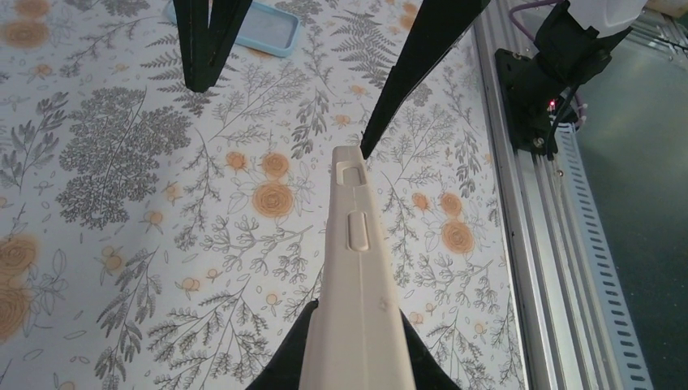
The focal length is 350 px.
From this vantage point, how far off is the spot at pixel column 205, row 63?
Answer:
~160 mm.
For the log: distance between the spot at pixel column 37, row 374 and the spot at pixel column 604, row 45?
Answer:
~606 mm.
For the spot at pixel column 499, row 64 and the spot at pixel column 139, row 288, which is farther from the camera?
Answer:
The spot at pixel column 499, row 64.
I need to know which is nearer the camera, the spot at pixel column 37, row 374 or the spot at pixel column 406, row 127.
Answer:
The spot at pixel column 37, row 374.
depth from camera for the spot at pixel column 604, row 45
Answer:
~398 mm.
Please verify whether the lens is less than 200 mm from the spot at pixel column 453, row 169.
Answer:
No.
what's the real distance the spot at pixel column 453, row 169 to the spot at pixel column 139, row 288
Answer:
~353 mm.
